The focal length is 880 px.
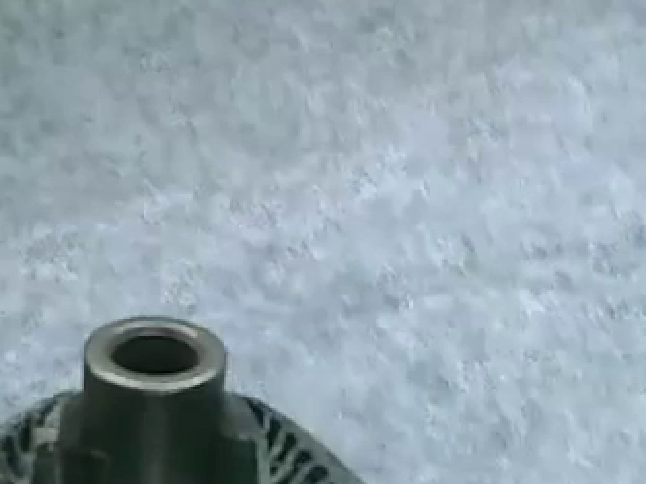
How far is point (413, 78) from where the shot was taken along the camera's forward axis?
28.0 centimetres

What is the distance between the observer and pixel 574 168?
263mm

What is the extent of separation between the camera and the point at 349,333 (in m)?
0.231

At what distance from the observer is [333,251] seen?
0.244 m

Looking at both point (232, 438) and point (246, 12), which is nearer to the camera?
point (232, 438)

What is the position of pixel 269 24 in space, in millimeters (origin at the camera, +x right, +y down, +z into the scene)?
(-18, -72, 292)

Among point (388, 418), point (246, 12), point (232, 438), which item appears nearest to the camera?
point (232, 438)

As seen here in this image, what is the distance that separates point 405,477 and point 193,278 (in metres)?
0.075

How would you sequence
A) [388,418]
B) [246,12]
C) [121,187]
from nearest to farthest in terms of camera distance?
[388,418] → [121,187] → [246,12]

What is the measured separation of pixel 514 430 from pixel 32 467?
14.1 centimetres

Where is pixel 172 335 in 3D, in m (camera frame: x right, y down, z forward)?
(-0.020, 0.012, 0.116)

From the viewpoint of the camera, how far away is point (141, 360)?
11.7 centimetres

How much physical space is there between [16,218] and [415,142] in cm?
11.9

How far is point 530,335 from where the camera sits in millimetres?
233

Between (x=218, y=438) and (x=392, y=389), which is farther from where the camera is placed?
(x=392, y=389)

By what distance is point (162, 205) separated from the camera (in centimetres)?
25.1

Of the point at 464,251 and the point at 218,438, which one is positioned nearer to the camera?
the point at 218,438

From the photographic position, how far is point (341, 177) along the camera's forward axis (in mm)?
258

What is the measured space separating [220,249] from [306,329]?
0.034 m

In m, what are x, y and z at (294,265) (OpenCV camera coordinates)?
(-0.008, 0.006, 0.241)

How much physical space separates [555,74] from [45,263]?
0.164m

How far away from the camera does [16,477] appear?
102 millimetres

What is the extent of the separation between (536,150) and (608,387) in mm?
75
